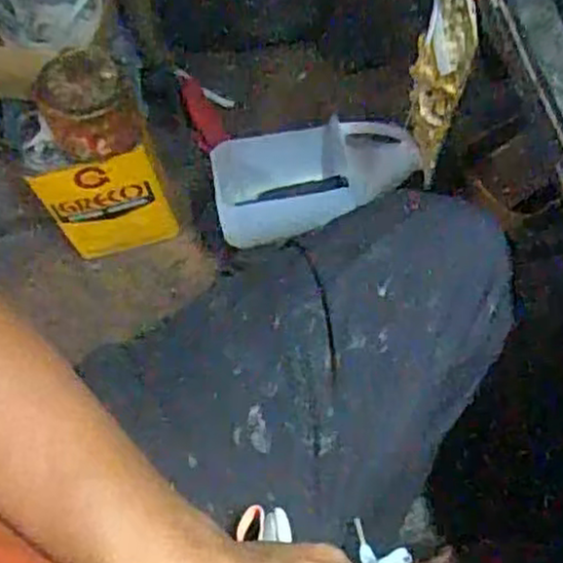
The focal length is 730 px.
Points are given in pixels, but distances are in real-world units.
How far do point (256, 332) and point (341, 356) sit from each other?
0.06 m

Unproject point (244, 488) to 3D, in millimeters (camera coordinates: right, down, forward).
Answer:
(-21, 122, 441)

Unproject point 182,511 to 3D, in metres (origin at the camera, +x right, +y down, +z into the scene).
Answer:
(-0.043, 0.102, 0.332)

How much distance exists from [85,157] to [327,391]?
58.4 cm

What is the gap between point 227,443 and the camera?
17.52 inches

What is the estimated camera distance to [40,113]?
905mm

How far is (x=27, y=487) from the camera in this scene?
0.32 meters

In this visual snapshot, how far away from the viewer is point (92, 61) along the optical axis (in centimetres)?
85.7

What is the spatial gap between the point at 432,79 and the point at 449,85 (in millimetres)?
16

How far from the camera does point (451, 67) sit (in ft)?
1.95

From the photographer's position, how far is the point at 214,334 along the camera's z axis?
1.522 feet

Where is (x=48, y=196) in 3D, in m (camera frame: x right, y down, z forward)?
(-0.313, -0.117, 0.998)

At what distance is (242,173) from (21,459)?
27.86 inches

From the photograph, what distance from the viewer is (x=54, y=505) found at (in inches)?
12.39

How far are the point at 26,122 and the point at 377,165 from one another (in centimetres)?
45.1

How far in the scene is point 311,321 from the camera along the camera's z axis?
47.0 centimetres

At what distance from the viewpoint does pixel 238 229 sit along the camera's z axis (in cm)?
95.9
